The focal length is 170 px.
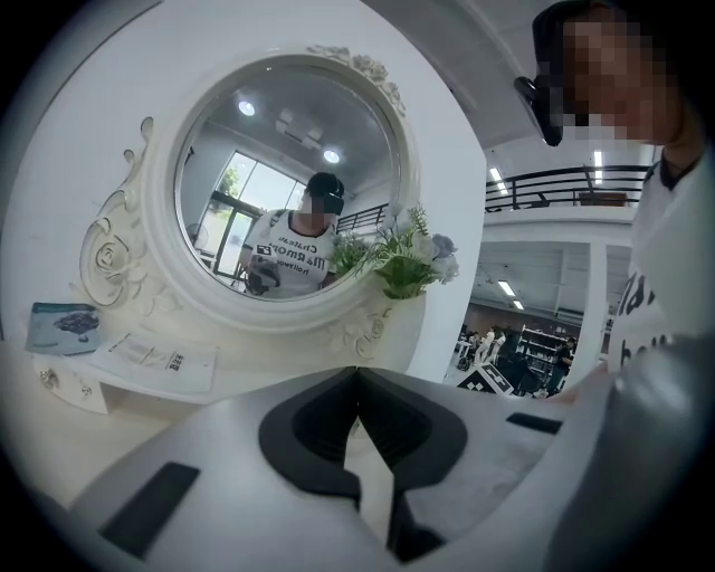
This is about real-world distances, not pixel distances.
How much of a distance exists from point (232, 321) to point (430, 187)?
1.921 feet

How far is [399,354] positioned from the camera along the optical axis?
30.1 centimetres

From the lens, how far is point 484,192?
71.7cm

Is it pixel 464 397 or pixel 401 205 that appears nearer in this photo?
pixel 464 397

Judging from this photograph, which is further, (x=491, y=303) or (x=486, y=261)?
(x=491, y=303)

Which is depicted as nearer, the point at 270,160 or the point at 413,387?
the point at 413,387

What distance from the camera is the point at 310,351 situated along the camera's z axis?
311 millimetres

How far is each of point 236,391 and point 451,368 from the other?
526.5cm

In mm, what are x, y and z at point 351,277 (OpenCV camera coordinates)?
(-9, -15, 334)

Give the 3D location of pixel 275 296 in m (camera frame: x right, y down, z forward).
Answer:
(-0.144, 0.021, 0.285)

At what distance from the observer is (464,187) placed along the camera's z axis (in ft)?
1.878

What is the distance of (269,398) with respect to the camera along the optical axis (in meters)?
0.064

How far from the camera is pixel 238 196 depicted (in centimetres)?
23.8

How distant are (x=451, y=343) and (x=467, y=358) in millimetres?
4846

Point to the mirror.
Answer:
(222,155)

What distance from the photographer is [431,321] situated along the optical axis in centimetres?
54.8

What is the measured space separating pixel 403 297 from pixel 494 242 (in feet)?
9.341

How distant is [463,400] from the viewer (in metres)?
0.059
